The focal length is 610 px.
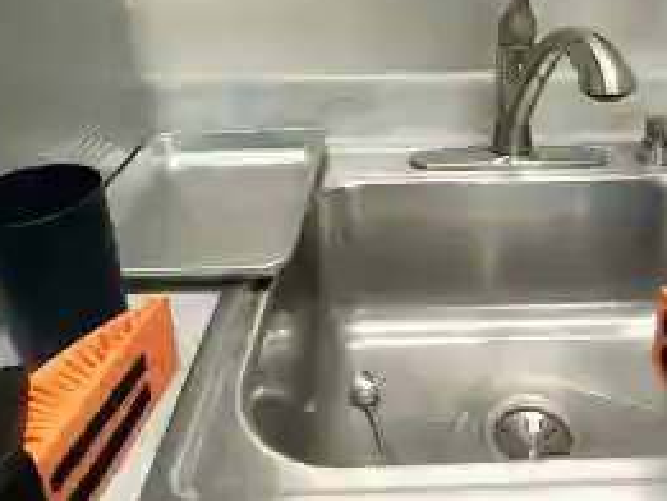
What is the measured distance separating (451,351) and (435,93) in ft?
1.135

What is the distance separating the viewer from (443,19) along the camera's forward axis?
2.575 ft

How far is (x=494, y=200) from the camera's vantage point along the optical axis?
75.6cm

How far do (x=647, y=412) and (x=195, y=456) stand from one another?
51.6cm

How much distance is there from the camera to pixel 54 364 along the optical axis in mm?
159

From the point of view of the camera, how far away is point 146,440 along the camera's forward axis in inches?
18.21

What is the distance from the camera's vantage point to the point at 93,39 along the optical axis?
2.246ft

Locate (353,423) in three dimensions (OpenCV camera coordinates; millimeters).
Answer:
(27, 192, 726)

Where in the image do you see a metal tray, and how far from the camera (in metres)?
(221,203), 0.739 metres

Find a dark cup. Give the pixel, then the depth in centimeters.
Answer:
[47,262], 40.9 centimeters

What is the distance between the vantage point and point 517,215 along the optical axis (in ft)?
2.498

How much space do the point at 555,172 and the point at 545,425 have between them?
0.303m

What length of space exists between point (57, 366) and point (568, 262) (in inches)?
28.57

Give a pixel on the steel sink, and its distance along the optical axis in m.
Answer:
(591, 302), 0.797 m

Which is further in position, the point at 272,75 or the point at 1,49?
the point at 272,75

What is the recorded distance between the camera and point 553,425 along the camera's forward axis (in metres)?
0.708

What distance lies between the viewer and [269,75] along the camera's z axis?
83.8 centimetres

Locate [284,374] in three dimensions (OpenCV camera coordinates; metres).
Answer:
(-0.042, 0.112, 0.598)

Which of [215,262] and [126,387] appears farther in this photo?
[215,262]

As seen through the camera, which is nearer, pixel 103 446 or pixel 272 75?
pixel 103 446
